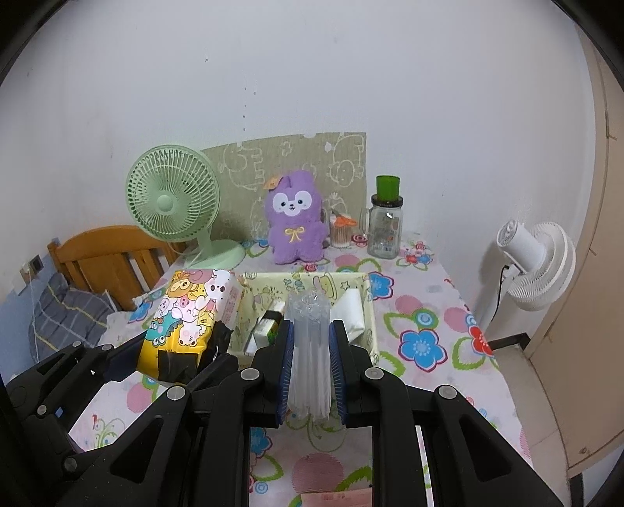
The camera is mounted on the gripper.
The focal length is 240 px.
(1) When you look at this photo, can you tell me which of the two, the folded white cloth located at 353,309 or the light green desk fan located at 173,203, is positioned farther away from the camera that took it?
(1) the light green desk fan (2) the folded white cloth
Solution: 1
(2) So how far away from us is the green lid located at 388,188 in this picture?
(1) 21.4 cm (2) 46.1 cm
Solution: 2
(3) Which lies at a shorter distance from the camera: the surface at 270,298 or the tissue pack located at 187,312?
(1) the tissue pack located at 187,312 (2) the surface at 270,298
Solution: 1
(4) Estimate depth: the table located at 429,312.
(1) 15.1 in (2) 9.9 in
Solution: 1
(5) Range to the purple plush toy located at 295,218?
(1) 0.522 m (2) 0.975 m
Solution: 1
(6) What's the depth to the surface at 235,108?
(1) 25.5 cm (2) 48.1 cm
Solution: 2
